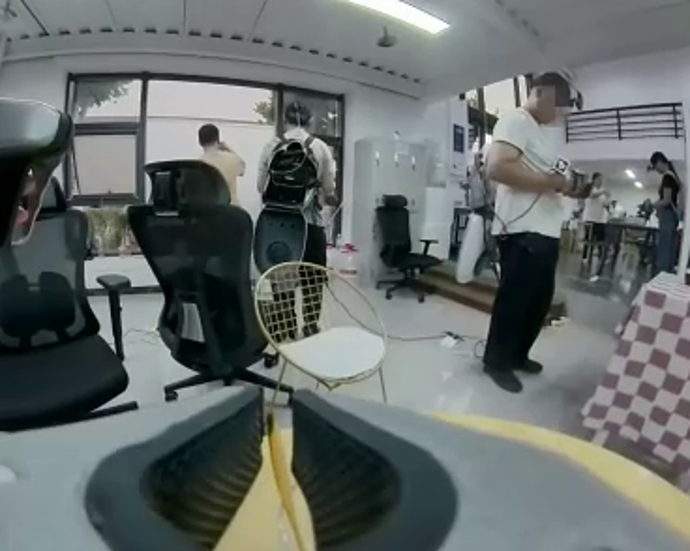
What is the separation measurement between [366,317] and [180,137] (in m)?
2.92

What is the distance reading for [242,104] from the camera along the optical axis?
3.04 metres

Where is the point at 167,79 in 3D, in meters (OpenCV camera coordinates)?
(-1.993, -2.353, 2.472)

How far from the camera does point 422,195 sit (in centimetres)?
385.7

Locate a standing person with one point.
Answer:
(531,246)

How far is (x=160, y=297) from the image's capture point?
2637 millimetres

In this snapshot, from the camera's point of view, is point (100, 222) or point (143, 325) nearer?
point (143, 325)

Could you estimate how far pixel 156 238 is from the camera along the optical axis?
33.63 inches

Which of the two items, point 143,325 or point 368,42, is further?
point 368,42

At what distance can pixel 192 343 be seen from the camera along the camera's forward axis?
1.03m

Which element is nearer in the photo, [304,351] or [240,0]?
[304,351]

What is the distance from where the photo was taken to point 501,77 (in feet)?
9.99

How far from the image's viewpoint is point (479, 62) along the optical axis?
3.13 metres

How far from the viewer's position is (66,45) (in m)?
1.51

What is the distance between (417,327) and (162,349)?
2075 mm

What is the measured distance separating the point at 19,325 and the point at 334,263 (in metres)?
3.12

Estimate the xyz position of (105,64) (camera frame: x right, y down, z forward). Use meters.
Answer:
(-2.557, -2.404, 1.949)

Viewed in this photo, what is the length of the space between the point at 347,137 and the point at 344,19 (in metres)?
1.54
